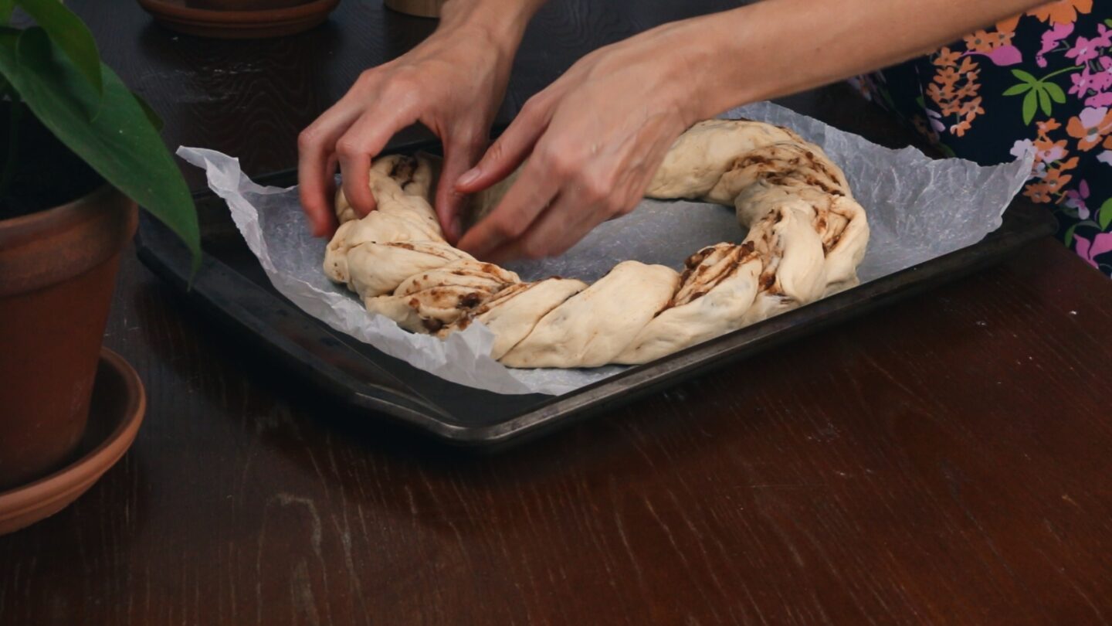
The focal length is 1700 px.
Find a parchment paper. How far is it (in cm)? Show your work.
Pixel: (645, 236)
Endpoints: (278, 283), (1018, 189)
Apparent size = √((1018 − 278)² + (283 − 189)²) = 746 px
Real size ≈ 43.1 cm
Depth = focal length × real size / apparent size = 1700 × 43.1 / 746 = 98.2 cm
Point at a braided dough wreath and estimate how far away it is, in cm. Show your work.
Pixel: (632, 294)
Endpoints: (329, 277), (867, 227)
Apparent size = √((867 − 329)² + (277 − 227)²) = 540 px
Real size ≈ 28.1 cm
Depth = focal length × real size / apparent size = 1700 × 28.1 / 540 = 88.5 cm
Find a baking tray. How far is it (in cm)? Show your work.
Pixel: (477, 408)
Endpoints: (150, 267), (1051, 227)
Apparent size = √((1051 − 150)² + (267 − 227)²) = 902 px
Real size ≈ 43.1 cm
Depth = focal length × real size / apparent size = 1700 × 43.1 / 902 = 81.2 cm
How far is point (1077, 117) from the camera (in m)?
1.08
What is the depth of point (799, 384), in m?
0.83
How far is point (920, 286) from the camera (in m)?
0.89
